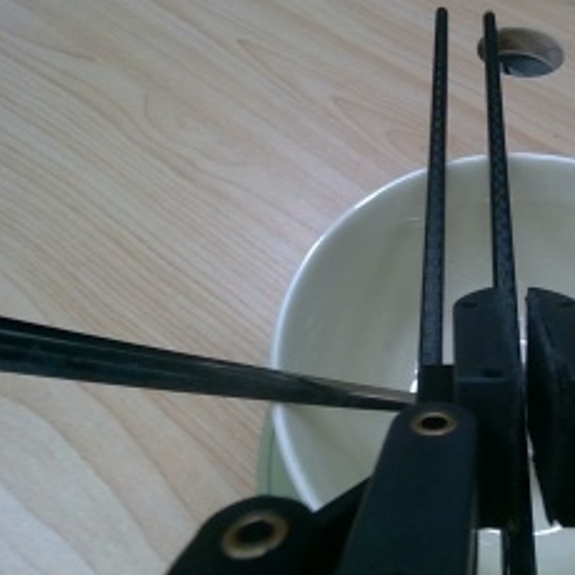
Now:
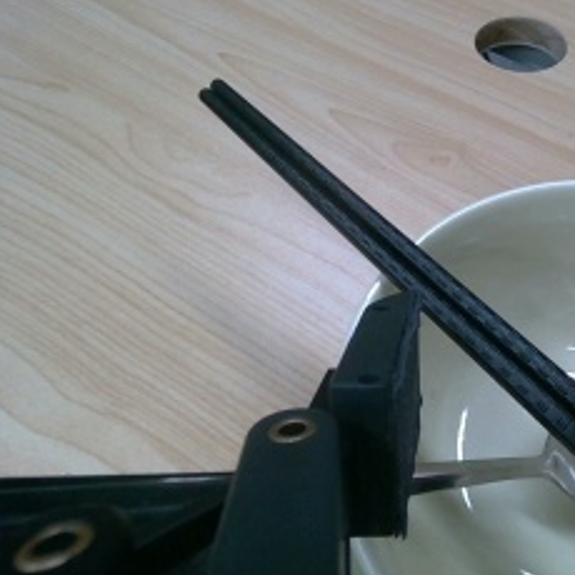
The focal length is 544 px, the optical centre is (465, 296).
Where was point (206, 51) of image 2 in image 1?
[227, 37]
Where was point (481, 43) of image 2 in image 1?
[484, 49]
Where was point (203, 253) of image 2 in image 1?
[199, 213]
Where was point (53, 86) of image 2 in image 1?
[83, 57]
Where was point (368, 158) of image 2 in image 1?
[363, 142]
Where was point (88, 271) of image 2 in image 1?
[92, 219]
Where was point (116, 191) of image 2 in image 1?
[126, 152]
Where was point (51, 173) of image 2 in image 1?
[70, 132]
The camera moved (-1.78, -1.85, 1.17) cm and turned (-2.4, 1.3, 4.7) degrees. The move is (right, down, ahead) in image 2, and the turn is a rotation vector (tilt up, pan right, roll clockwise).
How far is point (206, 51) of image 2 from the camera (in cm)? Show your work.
Match in image 1: (227, 37)
Lens distortion: small
With the camera's turn undone = (227, 37) rotated by (2.4, -1.3, -4.7) degrees = (185, 27)
Shift in y = 27 − 51 = -24 px
Pixels from centre = 27 − 296 = -269 px
Depth = (focal length × move down − pixels from centre × move ahead) ÷ shift = (544 × (-1.85) − (-269) × 1.17) ÷ (-24) = (-1006.4 − (-314.73)) ÷ (-24) = -691.67 ÷ (-24) = 28.8 cm
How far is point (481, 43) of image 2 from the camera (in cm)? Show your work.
Match in image 1: (484, 49)
Lens distortion: small
With the camera's turn undone = (484, 49) rotated by (2.4, -1.3, -4.7) degrees = (450, 21)
Shift in x = 450 − 481 = -31 px
Pixels from centre = 450 − 465 = -15 px
Depth = (focal length × move right − pixels from centre × move ahead) ÷ shift = (544 × (-1.78) − (-15) × 1.17) ÷ (-31) = (-968.32 − (-17.55)) ÷ (-31) = -950.77 ÷ (-31) = 30.7 cm
